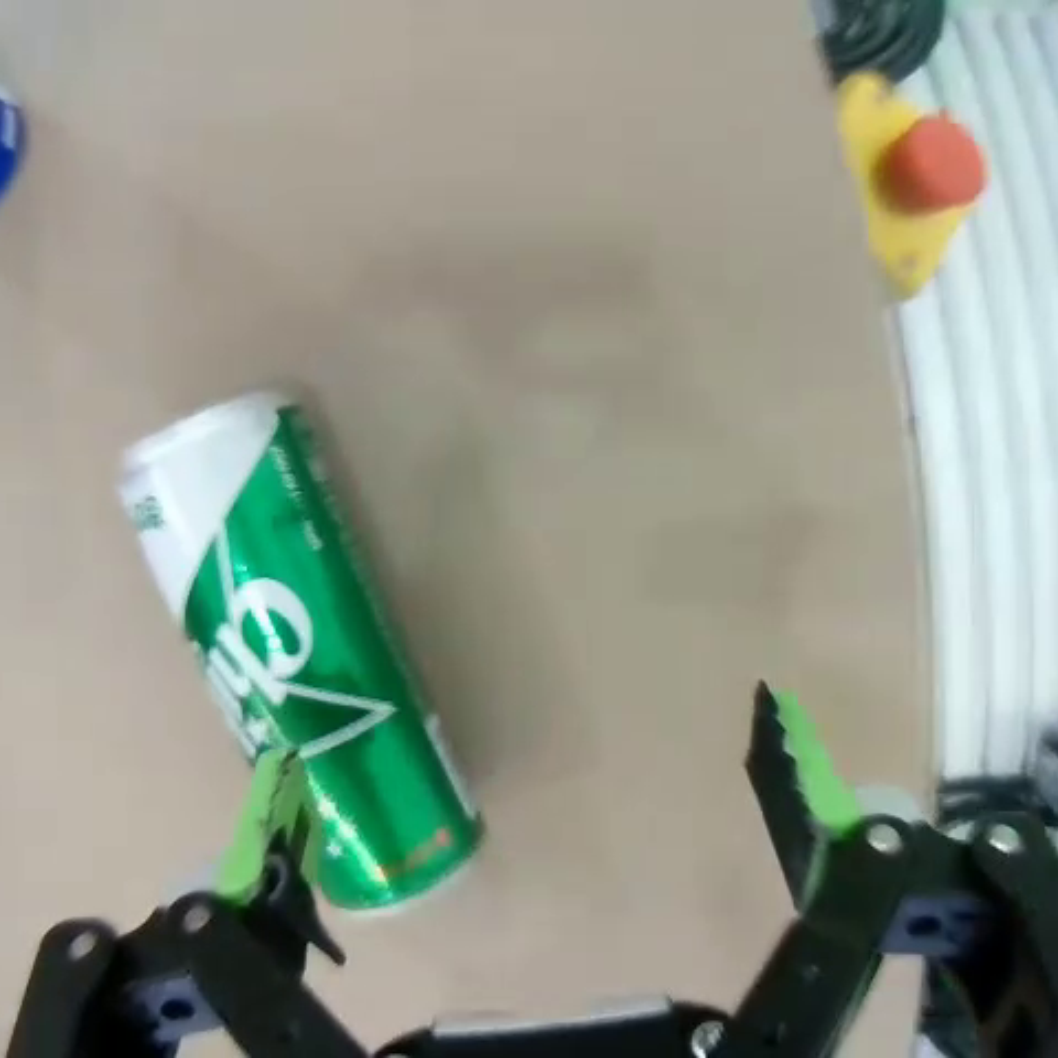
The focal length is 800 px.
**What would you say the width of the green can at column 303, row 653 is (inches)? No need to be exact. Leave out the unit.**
2

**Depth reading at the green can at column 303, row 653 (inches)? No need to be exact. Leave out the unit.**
7

